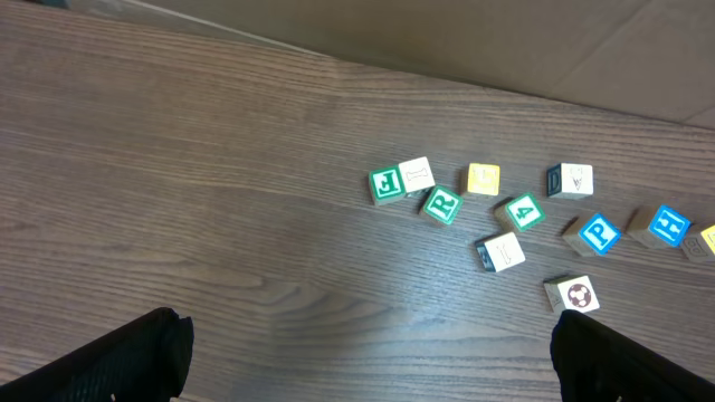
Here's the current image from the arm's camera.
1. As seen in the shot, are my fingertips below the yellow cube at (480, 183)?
Yes.
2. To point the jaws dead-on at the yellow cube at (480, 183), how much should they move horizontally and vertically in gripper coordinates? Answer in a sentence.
Move the gripper 12.0 centimeters to the right and 6.8 centimeters down.
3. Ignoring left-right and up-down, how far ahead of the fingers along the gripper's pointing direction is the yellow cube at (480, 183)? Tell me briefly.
25.6 centimeters more.
